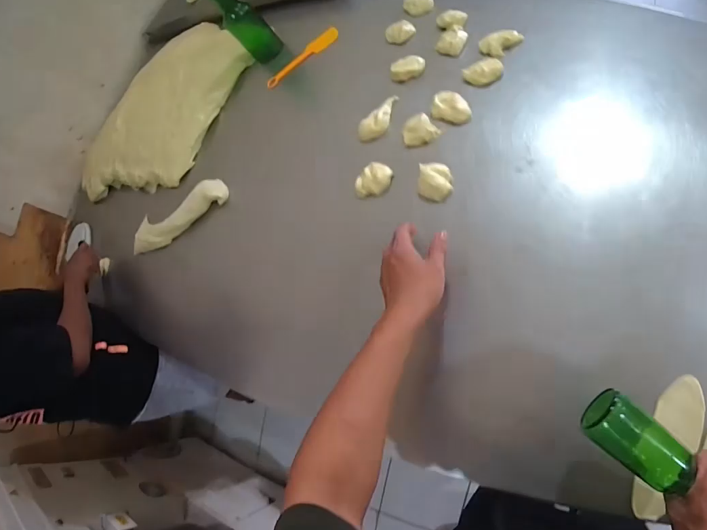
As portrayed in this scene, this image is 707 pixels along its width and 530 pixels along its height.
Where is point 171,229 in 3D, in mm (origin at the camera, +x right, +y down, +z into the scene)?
(-423, -86, 884)

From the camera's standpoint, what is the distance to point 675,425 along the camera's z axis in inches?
15.12

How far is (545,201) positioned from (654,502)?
45.7cm

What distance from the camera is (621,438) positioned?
31.7 cm

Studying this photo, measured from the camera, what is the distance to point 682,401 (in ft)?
1.261

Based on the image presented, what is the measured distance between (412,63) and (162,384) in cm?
100.1

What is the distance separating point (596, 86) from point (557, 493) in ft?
2.124

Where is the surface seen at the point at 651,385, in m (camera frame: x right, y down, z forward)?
(0.380, 0.157, 0.423)

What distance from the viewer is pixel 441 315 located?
0.593m

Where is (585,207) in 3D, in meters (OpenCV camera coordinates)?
(0.316, -0.087, 0.513)

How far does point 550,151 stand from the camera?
0.561 m

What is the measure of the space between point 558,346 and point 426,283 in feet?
0.660

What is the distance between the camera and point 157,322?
985 millimetres

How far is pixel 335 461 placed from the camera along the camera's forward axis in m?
0.376

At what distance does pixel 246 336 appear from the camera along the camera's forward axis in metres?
0.945

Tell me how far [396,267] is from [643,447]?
34.7cm

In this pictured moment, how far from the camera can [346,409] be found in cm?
40.9
